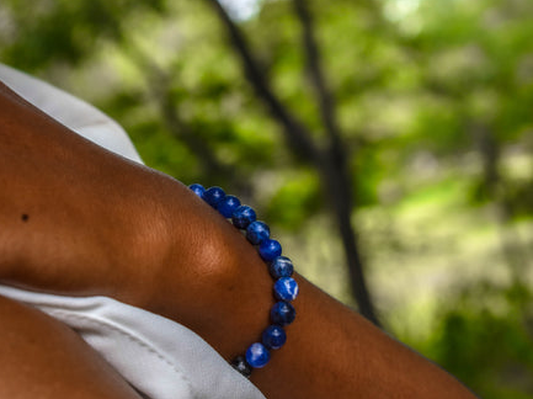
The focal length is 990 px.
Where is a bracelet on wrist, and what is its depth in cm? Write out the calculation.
Position in the image: (276, 272)
Opposite edges: (222, 189), (276, 349)
Size in the image = sqrt((276 - 222)^2 + (349 - 189)^2) = 169 px
Physical size ≈ 5.6 cm
Depth = focal length * physical size / size in the image = 990 * 5.6 / 169 = 32.8 cm
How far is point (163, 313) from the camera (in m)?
0.30
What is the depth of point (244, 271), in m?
0.32
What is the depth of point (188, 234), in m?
0.31
